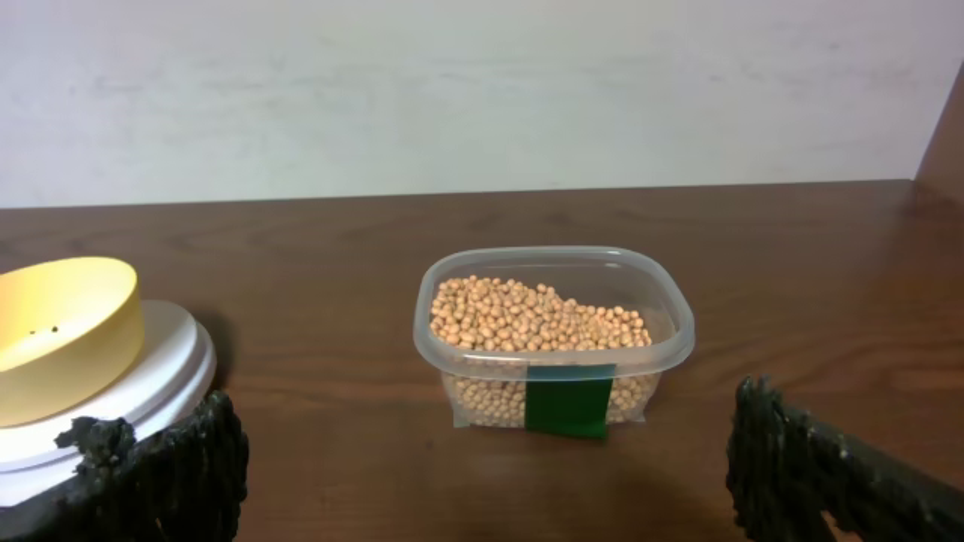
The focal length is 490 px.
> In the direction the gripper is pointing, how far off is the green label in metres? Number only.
0.140
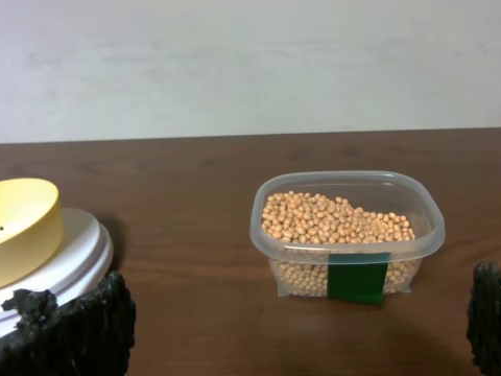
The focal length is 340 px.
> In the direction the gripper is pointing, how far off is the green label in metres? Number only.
0.141
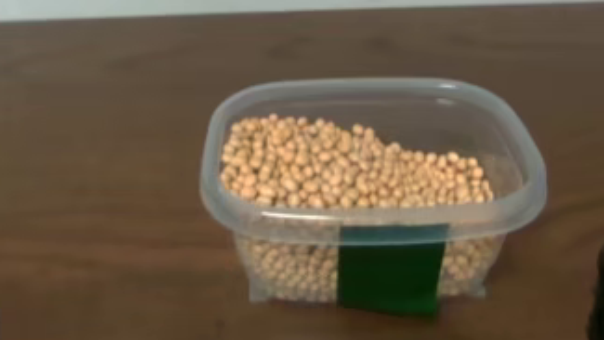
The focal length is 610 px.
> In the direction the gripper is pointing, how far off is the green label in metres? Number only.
0.141
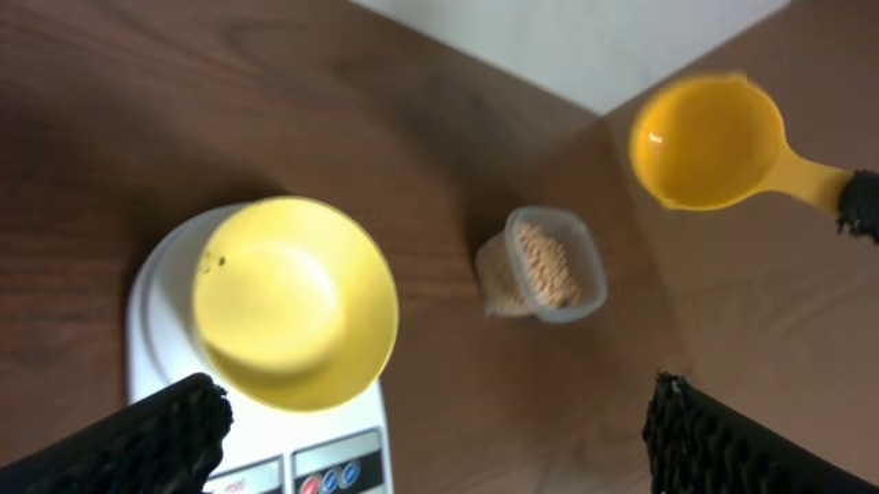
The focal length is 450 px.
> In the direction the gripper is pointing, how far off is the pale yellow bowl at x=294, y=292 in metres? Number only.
0.172
